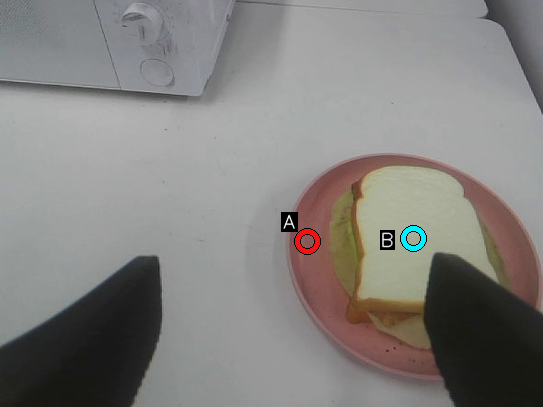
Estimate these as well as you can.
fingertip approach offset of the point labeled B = 21.1 centimeters
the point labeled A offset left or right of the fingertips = right: 1.7 centimeters
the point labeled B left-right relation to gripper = right
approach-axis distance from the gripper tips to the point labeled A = 25.3 centimeters
